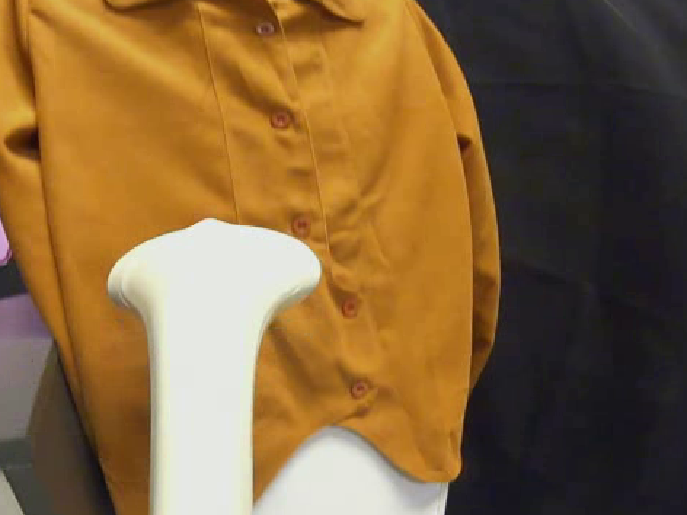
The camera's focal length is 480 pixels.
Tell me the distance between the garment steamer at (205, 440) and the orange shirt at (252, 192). It comes to 27.2 cm.
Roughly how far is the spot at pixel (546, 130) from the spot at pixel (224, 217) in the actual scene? Just about 66.3 cm.
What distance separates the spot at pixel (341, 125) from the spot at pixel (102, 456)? Estimated: 36.9 cm.
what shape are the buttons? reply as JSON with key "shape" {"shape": "round"}
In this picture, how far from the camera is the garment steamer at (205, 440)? Estimated at 11.7 cm.
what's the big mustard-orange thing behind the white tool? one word shirt
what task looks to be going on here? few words steaming a hanging shirt
